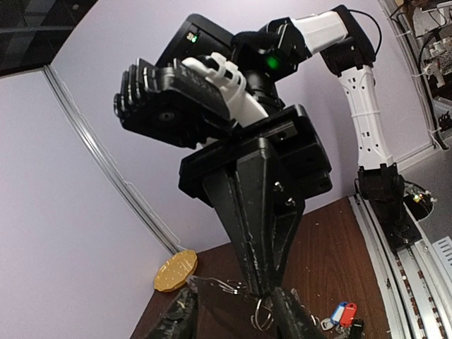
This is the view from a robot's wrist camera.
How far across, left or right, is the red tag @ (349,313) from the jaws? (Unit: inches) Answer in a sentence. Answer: Measured sideways from the fingers, the position of the red tag @ (349,313) is 7.8 in to the right.
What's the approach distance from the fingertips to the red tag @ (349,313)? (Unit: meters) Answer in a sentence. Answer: Depth-wise, along the approach, the red tag @ (349,313) lies in front of the fingers by 0.139 m.
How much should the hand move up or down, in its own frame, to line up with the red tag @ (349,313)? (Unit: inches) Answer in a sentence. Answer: The up/down move of the end effector in its own frame that lines it up with the red tag @ (349,313) is 10.5 in down.
